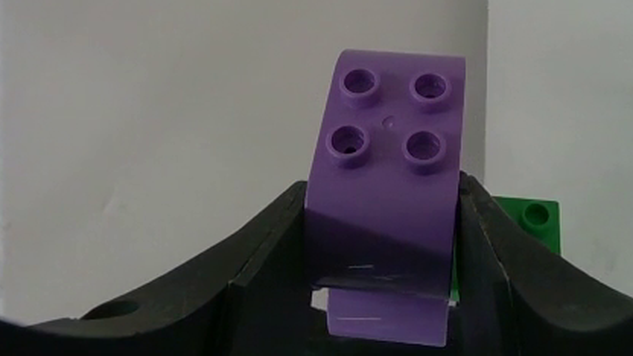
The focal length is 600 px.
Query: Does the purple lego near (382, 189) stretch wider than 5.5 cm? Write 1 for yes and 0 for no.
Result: 0
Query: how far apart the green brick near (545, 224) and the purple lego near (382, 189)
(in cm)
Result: ~5.1 cm
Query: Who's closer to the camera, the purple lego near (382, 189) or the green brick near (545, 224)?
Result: The purple lego
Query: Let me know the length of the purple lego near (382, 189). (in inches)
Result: ~2.8 in
